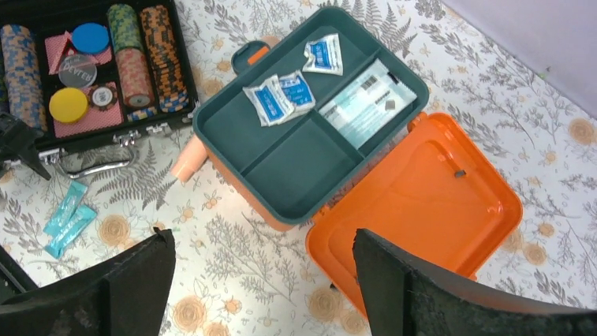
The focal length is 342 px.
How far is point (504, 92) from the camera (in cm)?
50.2
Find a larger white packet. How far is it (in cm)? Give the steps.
Position in the image: (365, 103)
Edge pixels: (350, 84), (386, 124)
Span in pixels = √((386 - 350)² + (124 - 84)²) = 54 px
Actual span ≈ 5.9 cm
Distance from the camera = focal length × actual span / span in pixels = 342 × 5.9 / 54 = 37.4 cm
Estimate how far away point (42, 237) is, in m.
0.44
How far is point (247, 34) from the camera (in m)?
0.51
